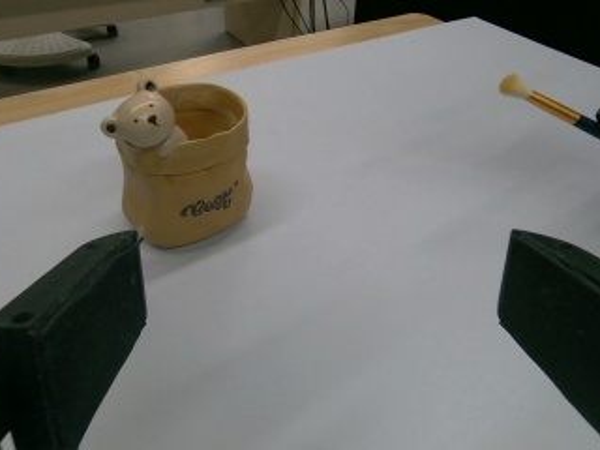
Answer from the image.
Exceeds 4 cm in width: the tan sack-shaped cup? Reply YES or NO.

YES

